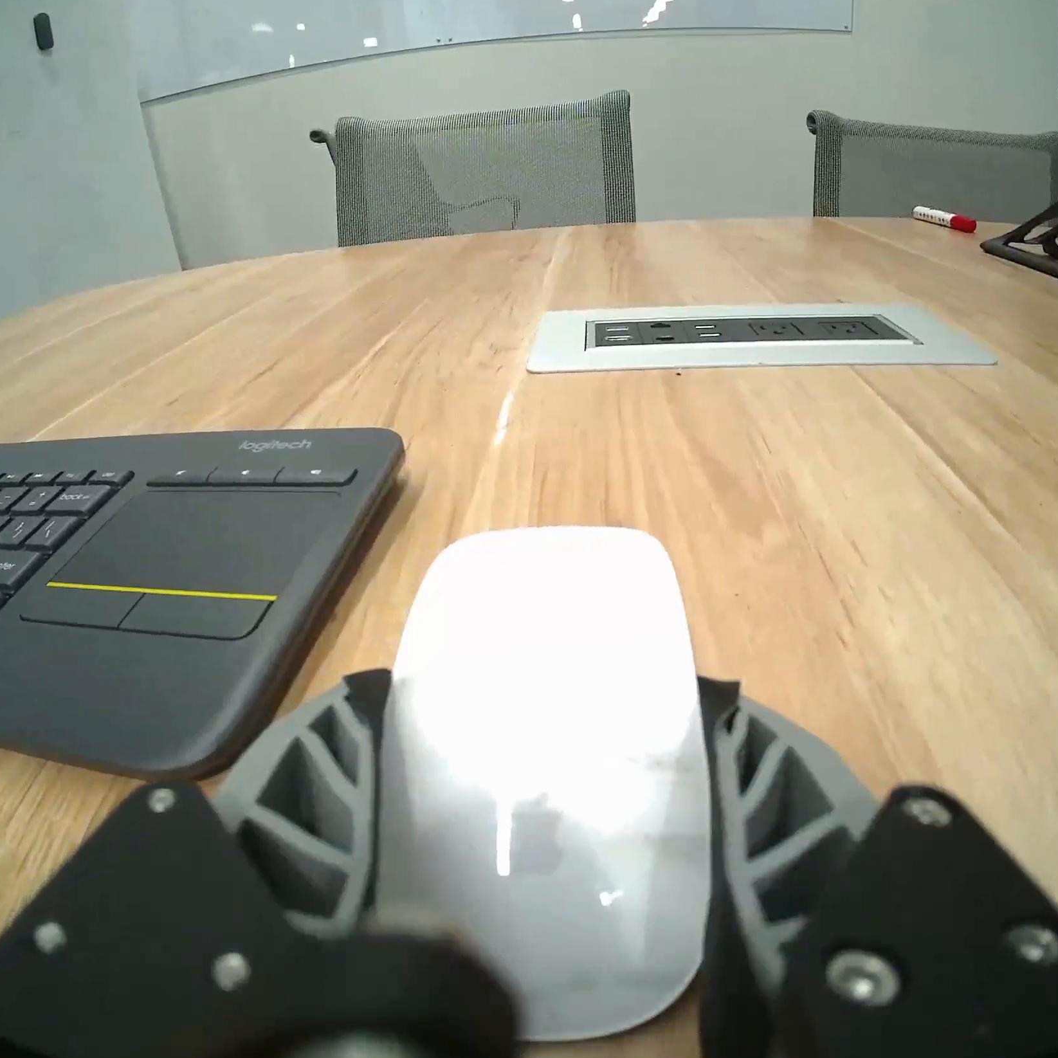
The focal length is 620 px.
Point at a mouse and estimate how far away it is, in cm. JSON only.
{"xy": [543, 817], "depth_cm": 8.9}
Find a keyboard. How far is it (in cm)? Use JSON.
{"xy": [109, 604], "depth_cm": 15.4}
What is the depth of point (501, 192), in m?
0.918
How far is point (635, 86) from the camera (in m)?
2.105
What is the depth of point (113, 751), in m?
0.119
